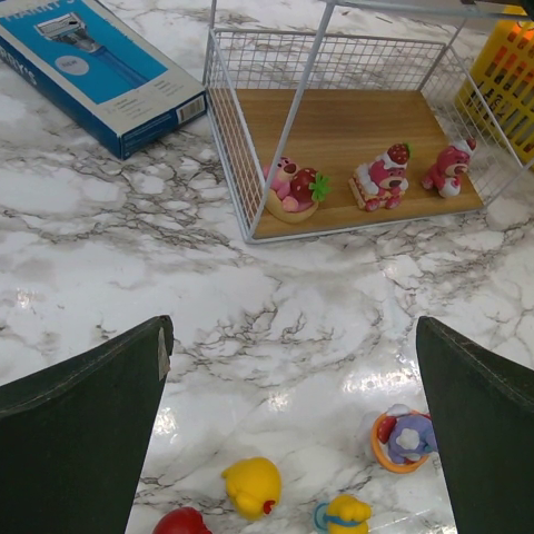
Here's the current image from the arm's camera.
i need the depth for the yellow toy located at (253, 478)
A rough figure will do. Close to 28 centimeters.
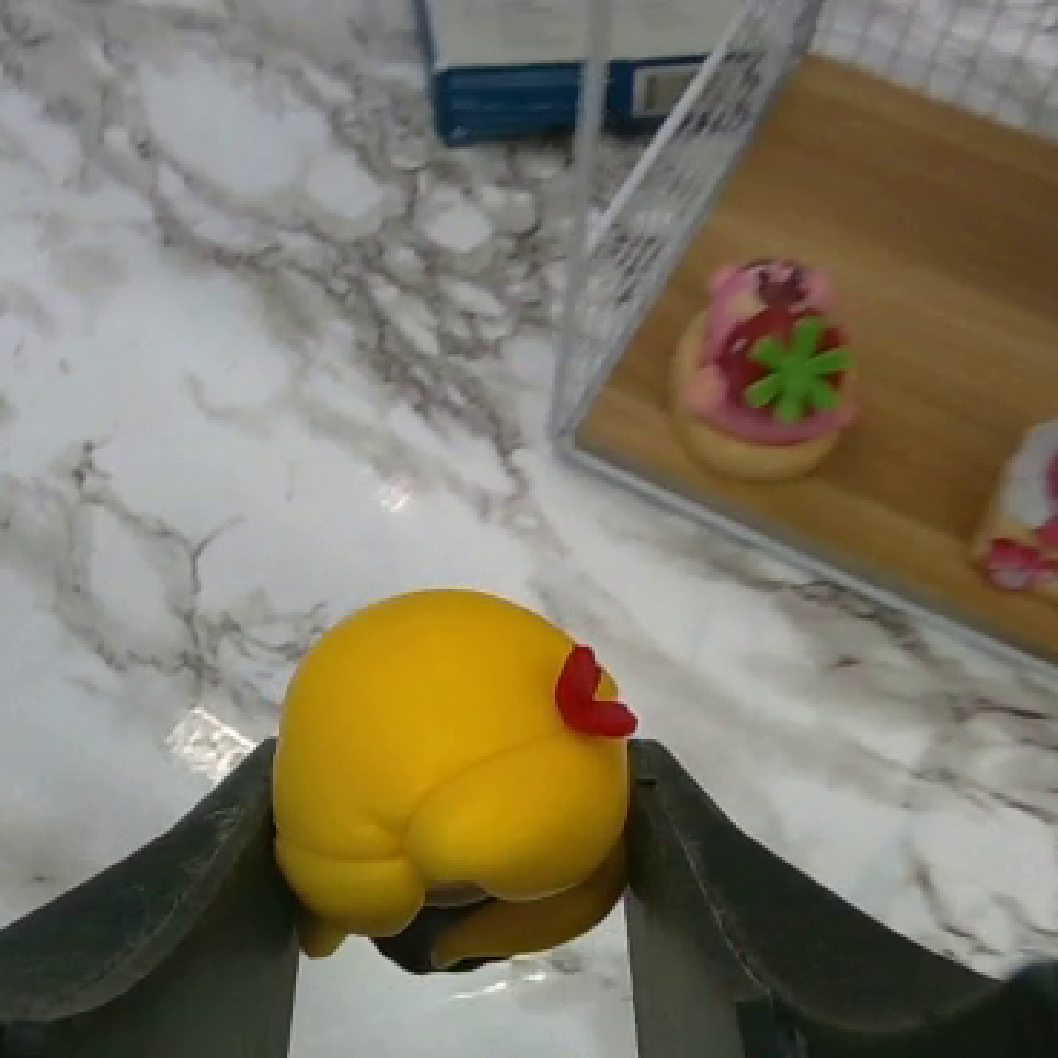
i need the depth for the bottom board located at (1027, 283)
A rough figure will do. Close to 37 centimeters.
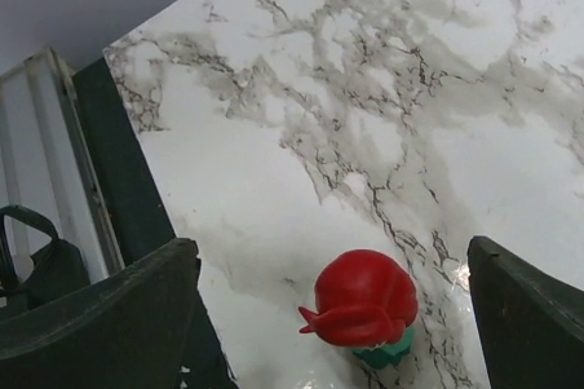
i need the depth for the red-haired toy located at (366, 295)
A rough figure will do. Close to 16 centimeters.
